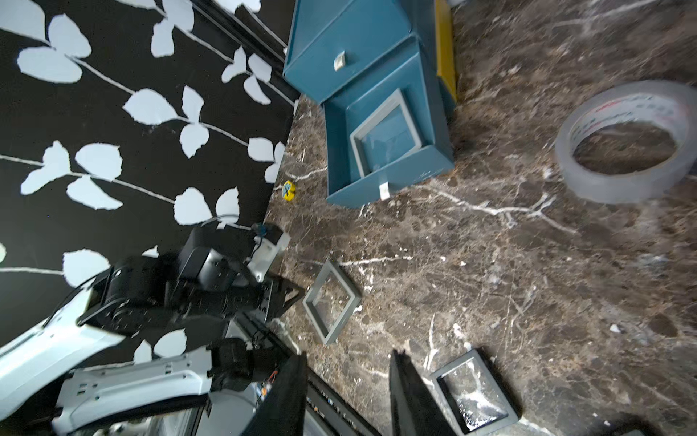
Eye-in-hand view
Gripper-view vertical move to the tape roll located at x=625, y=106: up
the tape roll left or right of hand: right
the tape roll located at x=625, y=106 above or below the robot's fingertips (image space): above
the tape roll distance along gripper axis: 209mm
